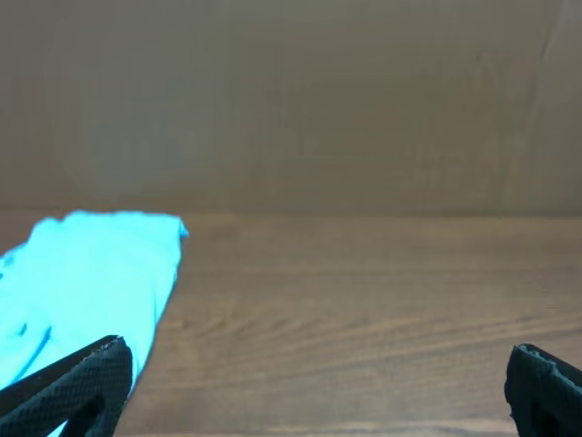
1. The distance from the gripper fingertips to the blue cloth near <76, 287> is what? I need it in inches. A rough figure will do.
16 inches
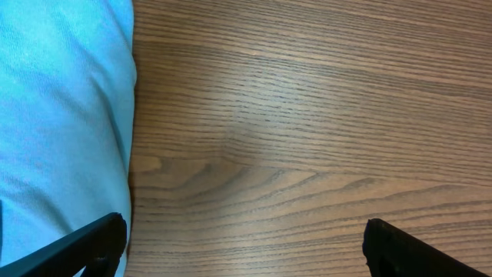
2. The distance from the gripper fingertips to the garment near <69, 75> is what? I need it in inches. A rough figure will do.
6 inches
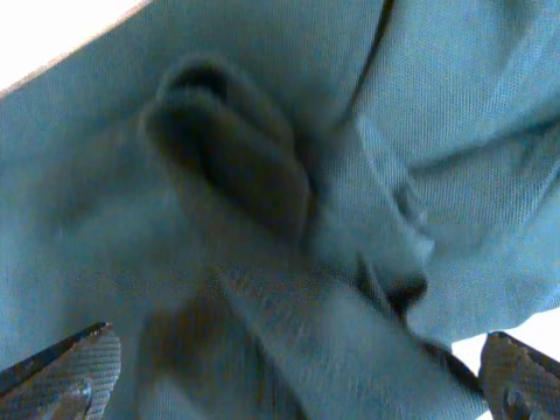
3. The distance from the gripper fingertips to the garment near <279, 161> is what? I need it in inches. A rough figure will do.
2 inches
